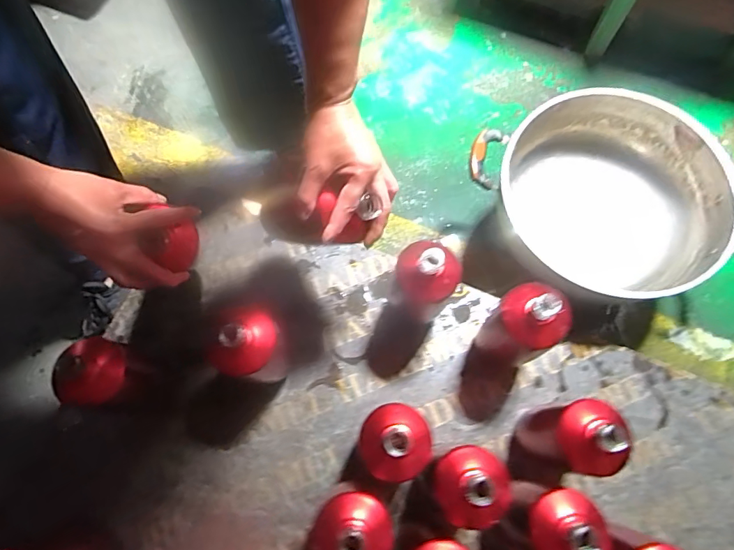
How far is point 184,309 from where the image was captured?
697mm

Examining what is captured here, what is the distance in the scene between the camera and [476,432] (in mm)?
631

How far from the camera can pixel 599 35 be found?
917 mm

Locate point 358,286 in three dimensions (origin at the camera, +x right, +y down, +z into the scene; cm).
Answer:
(-1.3, 1.8, 71.7)

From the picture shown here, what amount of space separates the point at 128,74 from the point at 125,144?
180 millimetres

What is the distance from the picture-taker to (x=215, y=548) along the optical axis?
0.578 metres

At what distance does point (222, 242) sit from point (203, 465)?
334mm

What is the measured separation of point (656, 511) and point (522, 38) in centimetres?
92.1

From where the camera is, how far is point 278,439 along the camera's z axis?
0.634 metres

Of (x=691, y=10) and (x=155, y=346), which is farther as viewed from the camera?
(x=691, y=10)

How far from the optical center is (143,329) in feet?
2.216

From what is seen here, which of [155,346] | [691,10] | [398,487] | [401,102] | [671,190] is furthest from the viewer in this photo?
[691,10]

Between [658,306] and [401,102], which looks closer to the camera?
[658,306]

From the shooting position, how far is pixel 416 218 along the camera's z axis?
86.7cm

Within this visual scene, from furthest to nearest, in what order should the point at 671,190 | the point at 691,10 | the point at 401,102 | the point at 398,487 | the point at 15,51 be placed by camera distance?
the point at 691,10, the point at 401,102, the point at 671,190, the point at 398,487, the point at 15,51

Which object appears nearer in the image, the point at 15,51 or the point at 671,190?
the point at 15,51

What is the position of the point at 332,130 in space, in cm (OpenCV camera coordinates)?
(-3.3, -13.7, 42.5)

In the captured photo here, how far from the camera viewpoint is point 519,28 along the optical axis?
0.987m

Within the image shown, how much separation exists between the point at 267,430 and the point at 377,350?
0.195m

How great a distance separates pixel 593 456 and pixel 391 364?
0.290m

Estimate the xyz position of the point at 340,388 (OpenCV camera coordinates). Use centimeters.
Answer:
(-4.0, 16.7, 65.9)

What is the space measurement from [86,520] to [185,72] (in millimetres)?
836

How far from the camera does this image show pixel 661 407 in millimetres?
650
